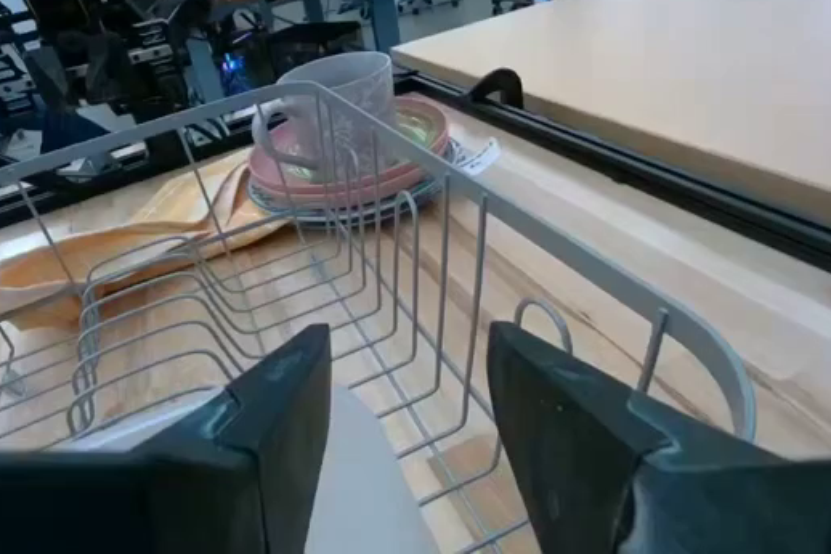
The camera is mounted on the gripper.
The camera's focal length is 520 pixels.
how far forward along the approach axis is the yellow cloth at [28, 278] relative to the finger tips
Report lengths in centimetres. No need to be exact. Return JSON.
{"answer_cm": 27}
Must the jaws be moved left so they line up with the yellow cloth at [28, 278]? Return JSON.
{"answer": true}
